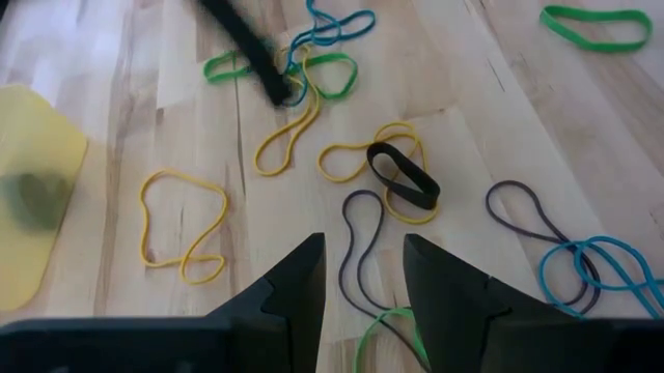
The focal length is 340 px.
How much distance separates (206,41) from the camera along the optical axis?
0.351 meters

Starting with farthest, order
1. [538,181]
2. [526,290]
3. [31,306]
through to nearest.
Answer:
[31,306] > [538,181] > [526,290]

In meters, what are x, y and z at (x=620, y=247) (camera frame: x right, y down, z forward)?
(0.161, 0.032, 0.187)

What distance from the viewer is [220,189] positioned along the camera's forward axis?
0.270m

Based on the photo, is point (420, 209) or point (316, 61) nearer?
point (420, 209)

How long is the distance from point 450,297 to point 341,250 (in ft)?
0.514

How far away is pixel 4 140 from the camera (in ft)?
0.862

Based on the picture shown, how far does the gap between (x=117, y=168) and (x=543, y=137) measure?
0.351m

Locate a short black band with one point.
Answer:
(403, 173)

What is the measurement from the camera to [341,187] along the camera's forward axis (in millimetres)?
246

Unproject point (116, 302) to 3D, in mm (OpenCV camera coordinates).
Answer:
(-165, 85, 251)

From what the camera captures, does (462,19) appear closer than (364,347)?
No

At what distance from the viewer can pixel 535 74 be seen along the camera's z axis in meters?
0.245

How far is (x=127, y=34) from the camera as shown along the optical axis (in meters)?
0.394

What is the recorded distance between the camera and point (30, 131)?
277 millimetres

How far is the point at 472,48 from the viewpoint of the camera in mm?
268

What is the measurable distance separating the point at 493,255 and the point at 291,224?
13.5 centimetres

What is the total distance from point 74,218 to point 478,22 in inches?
15.32
